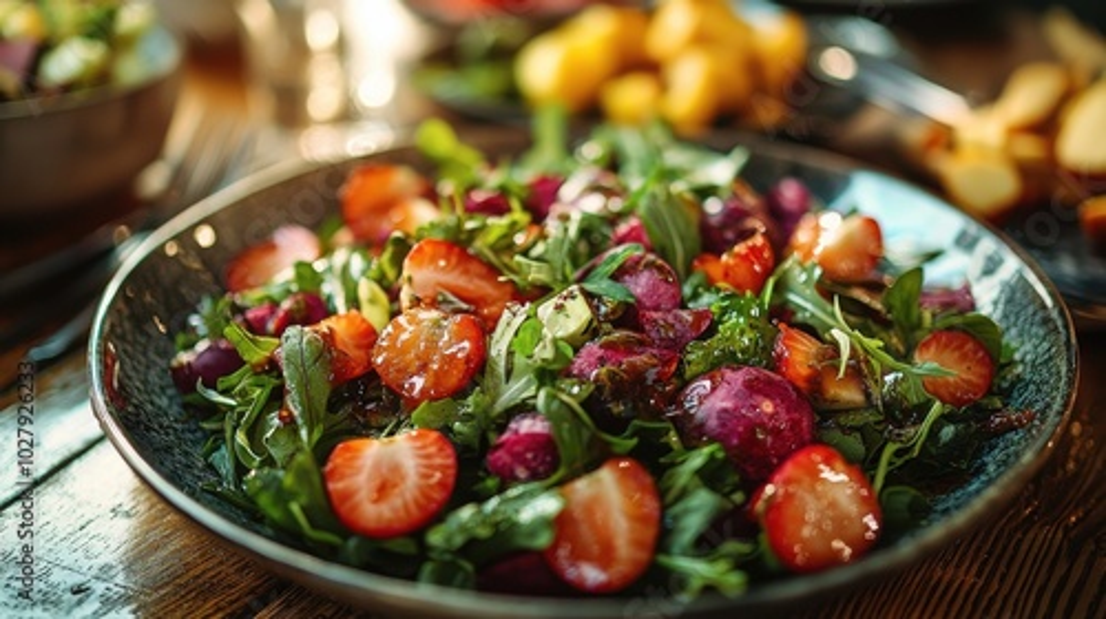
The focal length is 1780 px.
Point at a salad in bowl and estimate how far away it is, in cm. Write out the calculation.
Position in the image: (591, 370)
Opposite edges: (173, 363), (1029, 410)
Size in the image = √((1029 - 173)² + (410 - 363)²) = 857 px
Actual size ≈ 22.4 cm
Depth = focal length × actual size / size in the image = 1780 × 22.4 / 857 = 46.5 cm
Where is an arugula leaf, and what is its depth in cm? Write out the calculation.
Position in the image: (498, 525)
Opposite edges: (428, 549), (562, 502)
Size in the image = √((562 - 428)² + (549 - 502)²) = 142 px
Actual size ≈ 3.3 cm
Depth = focal length × actual size / size in the image = 1780 × 3.3 / 142 = 41.4 cm
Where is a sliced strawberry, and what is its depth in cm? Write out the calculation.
Position in the image: (607, 527)
Opposite edges: (580, 589), (635, 460)
Size in the image = √((635 - 580)² + (589 - 460)²) = 140 px
Actual size ≈ 3.2 cm
Depth = focal length × actual size / size in the image = 1780 × 3.2 / 140 = 40.7 cm
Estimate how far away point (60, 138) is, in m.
0.618
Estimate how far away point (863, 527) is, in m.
0.421
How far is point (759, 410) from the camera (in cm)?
43.8
